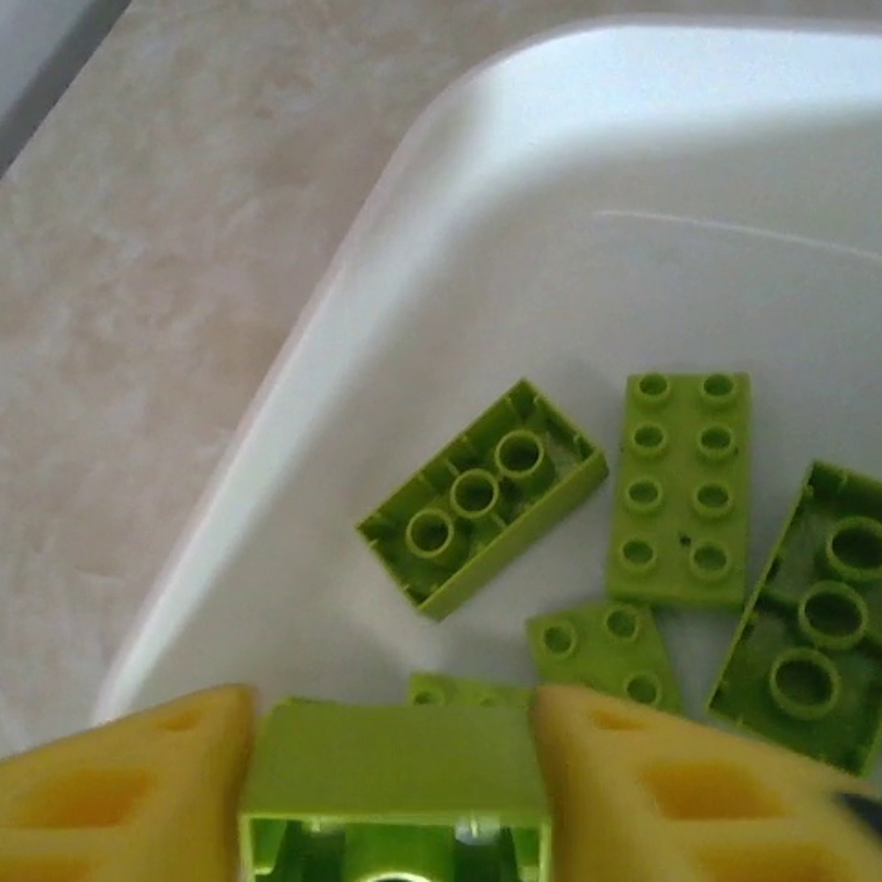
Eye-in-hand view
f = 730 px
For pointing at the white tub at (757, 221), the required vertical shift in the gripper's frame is up.
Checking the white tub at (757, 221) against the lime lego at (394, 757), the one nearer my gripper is the lime lego.
